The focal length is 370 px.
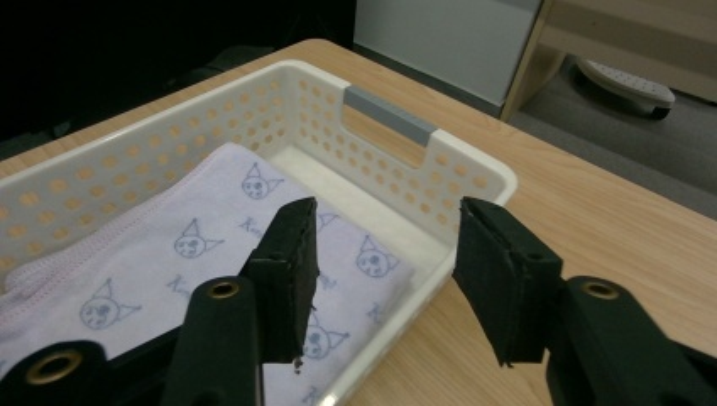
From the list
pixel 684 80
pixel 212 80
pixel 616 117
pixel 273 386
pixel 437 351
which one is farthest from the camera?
pixel 616 117

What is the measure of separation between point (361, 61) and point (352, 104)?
23.0 cm

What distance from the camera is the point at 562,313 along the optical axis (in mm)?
66

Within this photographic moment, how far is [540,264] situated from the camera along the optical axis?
2.63 inches

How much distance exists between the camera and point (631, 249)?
29.1 centimetres

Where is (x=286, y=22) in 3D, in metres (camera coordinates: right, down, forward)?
(-0.243, -0.613, 1.248)

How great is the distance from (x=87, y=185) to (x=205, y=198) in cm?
7.0

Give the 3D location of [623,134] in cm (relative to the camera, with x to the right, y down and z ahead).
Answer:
(102.5, -26.3, 140.9)

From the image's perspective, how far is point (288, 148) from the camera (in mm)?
350

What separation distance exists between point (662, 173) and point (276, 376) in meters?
1.54

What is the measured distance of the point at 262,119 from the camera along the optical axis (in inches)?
12.27

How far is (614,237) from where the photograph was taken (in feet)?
0.98

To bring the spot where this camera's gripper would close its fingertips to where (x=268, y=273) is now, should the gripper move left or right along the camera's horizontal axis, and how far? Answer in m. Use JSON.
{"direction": "left", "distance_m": 0.026}

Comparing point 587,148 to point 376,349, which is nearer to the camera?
point 376,349

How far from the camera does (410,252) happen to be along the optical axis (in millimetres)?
276

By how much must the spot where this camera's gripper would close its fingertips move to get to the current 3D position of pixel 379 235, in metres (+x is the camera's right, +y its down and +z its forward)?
(0.008, 0.019, 0.173)

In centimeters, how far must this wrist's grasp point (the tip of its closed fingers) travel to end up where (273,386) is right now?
14.4

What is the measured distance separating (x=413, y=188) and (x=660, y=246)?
0.21 metres

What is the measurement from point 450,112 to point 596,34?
0.99 metres

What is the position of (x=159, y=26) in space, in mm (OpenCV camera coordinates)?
(-518, -461, 954)

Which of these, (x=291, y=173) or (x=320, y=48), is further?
(x=320, y=48)

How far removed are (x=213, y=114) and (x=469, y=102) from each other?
131.2 centimetres

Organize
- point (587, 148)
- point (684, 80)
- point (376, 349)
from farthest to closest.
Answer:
point (587, 148), point (684, 80), point (376, 349)

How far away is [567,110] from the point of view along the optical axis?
150.0 cm

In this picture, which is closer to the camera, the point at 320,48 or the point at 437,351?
the point at 437,351

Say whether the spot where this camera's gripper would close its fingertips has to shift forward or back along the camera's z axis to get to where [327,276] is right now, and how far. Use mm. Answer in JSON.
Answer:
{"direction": "forward", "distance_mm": 119}

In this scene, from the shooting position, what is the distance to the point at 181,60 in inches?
41.46
